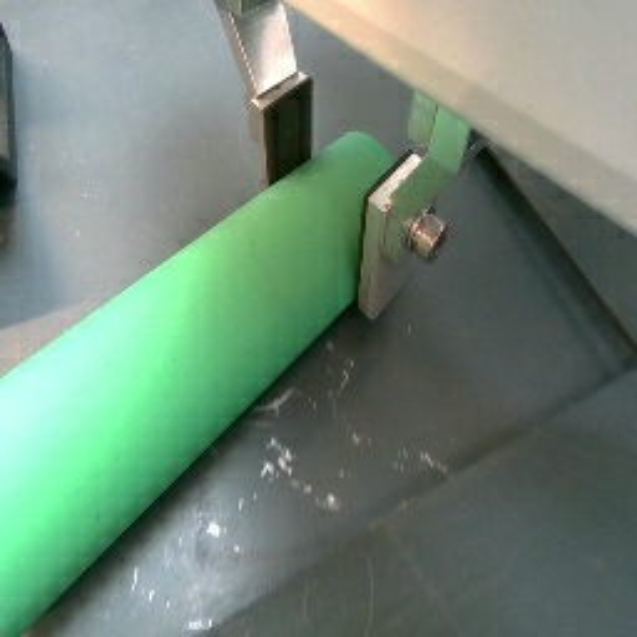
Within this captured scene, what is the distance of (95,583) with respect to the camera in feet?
0.337

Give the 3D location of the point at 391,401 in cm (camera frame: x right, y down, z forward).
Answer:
(2.8, 2.2, 13.5)

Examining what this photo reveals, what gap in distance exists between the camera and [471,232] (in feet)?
0.574

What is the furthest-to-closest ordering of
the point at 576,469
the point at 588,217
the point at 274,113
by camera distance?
the point at 588,217 > the point at 274,113 > the point at 576,469

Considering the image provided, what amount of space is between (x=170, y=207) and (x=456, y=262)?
122 millimetres

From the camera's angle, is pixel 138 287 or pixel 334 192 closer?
pixel 138 287

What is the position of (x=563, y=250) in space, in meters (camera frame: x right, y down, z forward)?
(0.108, -0.022, 0.164)

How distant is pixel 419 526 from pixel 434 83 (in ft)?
0.270

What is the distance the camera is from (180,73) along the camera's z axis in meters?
0.201

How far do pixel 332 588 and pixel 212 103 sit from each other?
172 millimetres

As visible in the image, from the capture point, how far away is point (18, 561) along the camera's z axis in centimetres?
8.8

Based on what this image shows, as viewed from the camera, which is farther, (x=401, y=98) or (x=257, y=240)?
(x=401, y=98)

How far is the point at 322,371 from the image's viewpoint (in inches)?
5.39

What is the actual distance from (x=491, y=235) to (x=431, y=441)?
85mm

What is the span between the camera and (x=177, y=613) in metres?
0.102

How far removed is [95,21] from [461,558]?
258 mm

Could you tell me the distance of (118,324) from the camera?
0.107m

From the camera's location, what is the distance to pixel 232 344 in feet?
0.379

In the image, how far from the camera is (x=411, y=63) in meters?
0.073

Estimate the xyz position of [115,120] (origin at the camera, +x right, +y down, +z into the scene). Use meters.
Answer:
(-0.092, -0.069, 0.180)

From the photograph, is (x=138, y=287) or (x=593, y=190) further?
(x=138, y=287)

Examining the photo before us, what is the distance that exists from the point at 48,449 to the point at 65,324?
51 mm

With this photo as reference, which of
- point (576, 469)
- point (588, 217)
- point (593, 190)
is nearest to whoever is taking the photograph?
point (593, 190)
